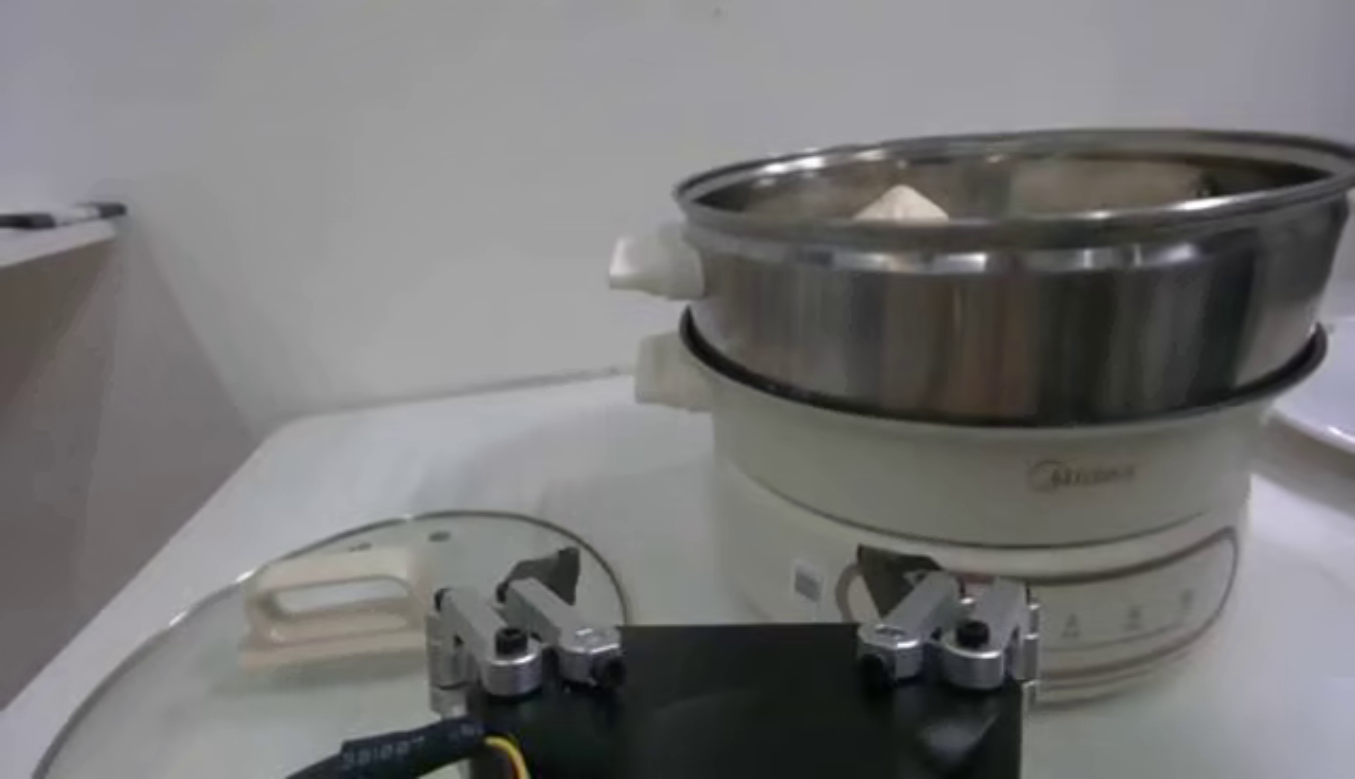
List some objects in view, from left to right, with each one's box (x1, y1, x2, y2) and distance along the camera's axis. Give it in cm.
- black pen: [0, 201, 127, 231]; 60.1 cm
- glass pot lid: [34, 510, 629, 779]; 35.8 cm
- white electric cooker: [637, 330, 1325, 703]; 26.6 cm
- stainless steel steamer pot: [675, 129, 1355, 425]; 22.1 cm

